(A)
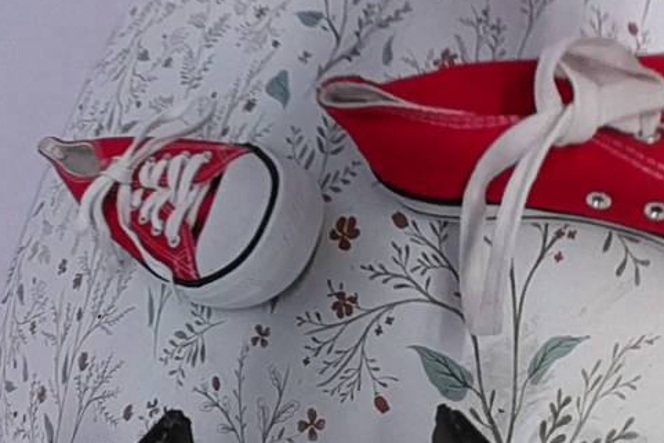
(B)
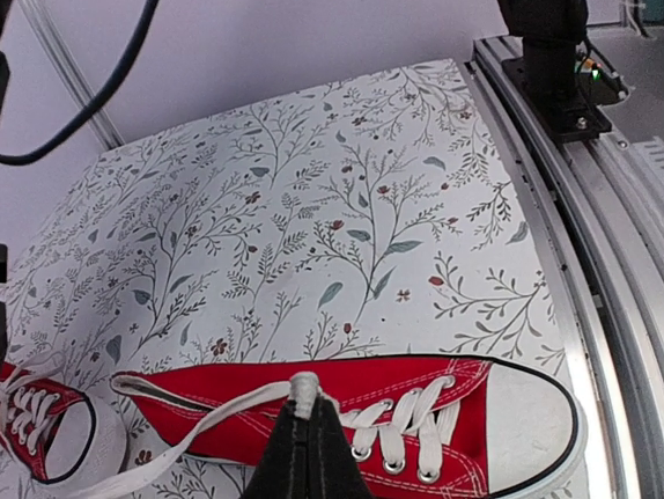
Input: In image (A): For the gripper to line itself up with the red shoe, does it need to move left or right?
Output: left
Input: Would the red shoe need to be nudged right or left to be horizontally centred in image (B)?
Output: right
